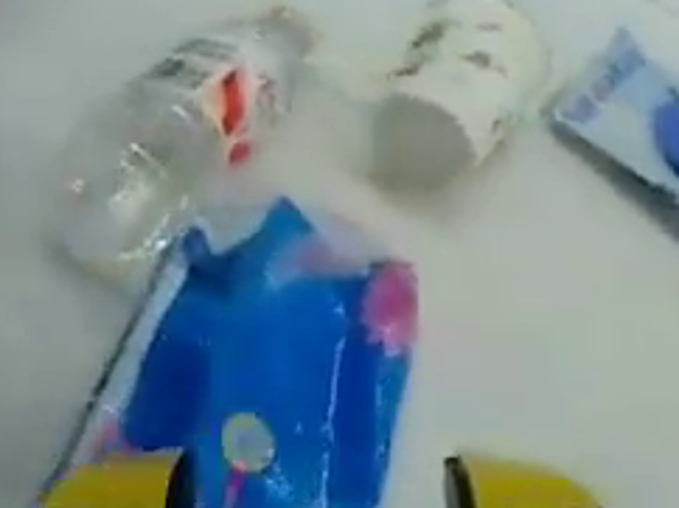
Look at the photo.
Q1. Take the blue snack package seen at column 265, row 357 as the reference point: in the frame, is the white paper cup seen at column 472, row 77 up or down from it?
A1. Up.

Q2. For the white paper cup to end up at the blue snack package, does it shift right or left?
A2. Left.

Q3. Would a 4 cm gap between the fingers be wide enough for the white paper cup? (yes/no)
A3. No.

